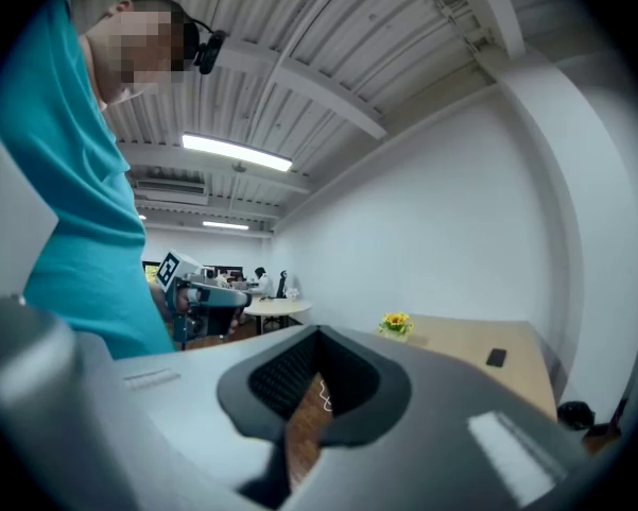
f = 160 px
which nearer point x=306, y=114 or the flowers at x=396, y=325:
the flowers at x=396, y=325
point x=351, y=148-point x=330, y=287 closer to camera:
point x=351, y=148
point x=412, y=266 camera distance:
142 centimeters
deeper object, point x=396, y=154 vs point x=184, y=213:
point x=184, y=213
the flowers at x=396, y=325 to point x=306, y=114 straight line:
231 centimeters
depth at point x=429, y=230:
128 centimeters
